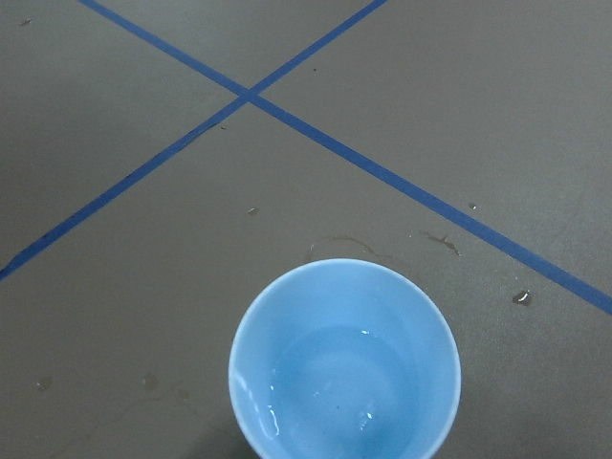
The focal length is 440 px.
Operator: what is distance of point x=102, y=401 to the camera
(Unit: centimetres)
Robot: 22.5
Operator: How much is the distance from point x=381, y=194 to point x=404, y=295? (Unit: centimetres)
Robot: 13.2
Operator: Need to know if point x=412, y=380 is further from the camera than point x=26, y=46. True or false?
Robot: false
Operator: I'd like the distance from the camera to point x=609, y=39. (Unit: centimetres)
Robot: 36.2
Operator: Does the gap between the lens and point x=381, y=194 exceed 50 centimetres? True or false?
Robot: false
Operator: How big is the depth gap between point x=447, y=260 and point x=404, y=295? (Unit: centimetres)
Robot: 9.3
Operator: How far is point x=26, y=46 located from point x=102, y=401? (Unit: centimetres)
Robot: 35.4
